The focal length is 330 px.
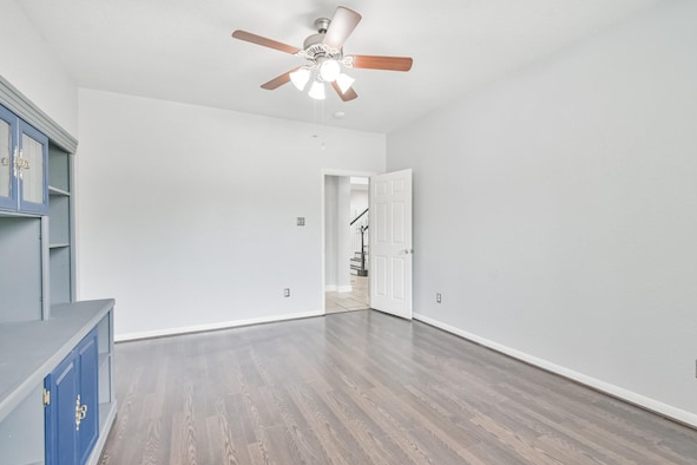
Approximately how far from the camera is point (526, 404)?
238 cm

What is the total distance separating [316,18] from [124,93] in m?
2.56

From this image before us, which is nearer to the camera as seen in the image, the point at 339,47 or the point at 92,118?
the point at 339,47

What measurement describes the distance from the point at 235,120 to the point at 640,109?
3940mm

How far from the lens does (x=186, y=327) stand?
392cm

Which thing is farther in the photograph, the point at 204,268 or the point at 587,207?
the point at 204,268

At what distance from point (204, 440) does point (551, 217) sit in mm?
3111

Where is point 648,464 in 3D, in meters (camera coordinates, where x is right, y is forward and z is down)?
(1.58, 1.76, 1.22)

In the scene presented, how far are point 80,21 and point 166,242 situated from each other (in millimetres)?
2170

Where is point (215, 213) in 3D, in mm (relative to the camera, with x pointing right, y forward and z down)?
(-1626, 4067, -234)

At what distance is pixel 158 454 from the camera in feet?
5.97

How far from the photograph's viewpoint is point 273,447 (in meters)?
1.89

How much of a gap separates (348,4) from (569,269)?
2.63m

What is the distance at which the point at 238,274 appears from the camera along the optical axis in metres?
4.20

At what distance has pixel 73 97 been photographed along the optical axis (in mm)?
3325

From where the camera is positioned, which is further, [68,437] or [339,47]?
[339,47]

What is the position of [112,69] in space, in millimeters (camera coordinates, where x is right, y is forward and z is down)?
(-2173, 3088, -1502)

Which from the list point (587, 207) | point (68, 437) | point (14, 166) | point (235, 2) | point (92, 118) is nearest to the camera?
point (68, 437)

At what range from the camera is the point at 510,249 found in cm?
330

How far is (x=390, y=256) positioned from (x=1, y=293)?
390 cm

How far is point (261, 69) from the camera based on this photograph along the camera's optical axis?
311cm

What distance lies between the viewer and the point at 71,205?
265cm

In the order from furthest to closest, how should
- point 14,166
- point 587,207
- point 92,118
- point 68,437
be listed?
1. point 92,118
2. point 587,207
3. point 14,166
4. point 68,437
